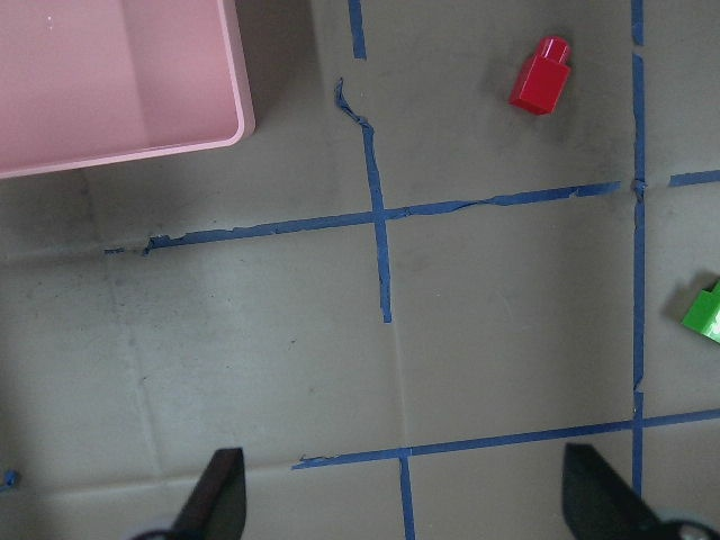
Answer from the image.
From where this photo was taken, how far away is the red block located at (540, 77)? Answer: Around 42.3 centimeters.
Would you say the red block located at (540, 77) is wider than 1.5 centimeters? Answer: Yes.
